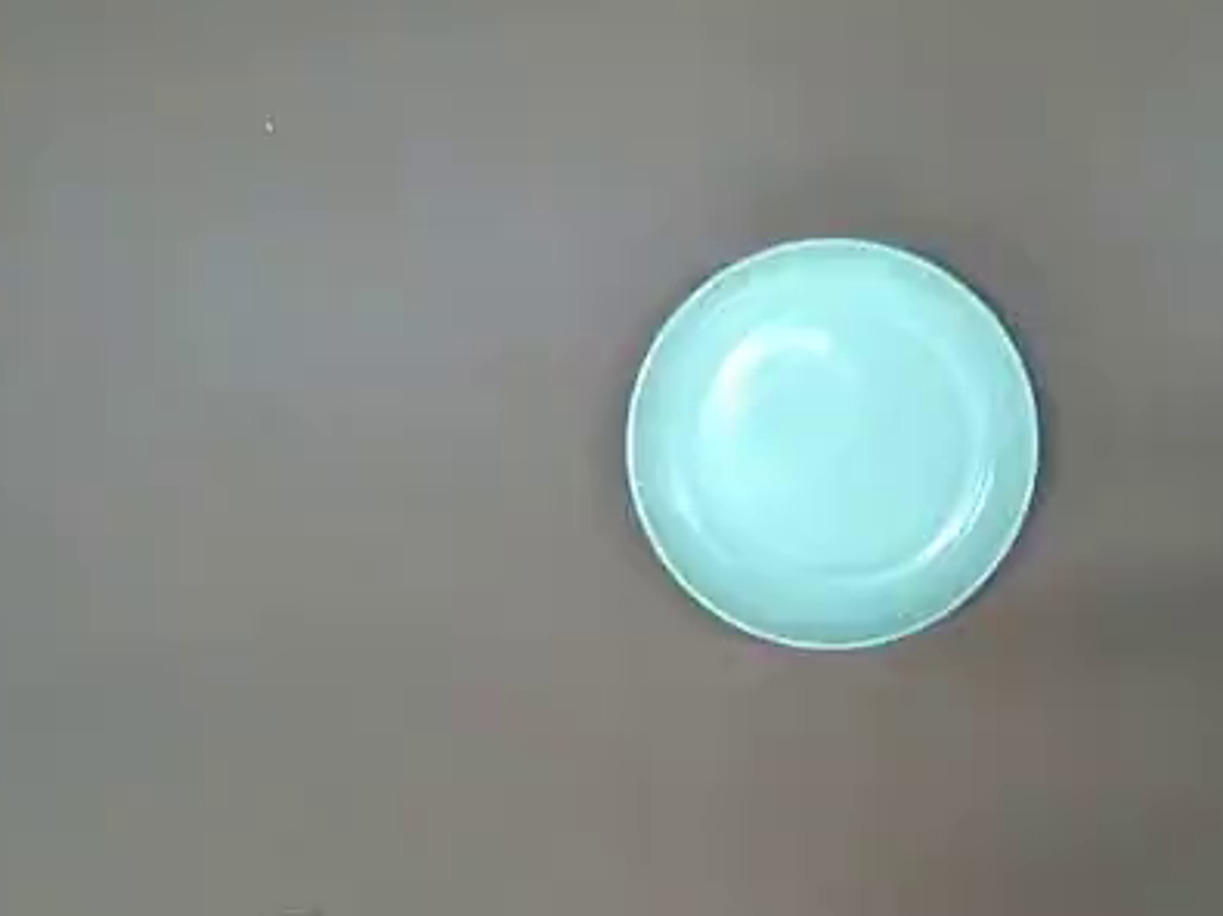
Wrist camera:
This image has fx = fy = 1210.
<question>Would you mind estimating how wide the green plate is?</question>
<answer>19.7cm.</answer>
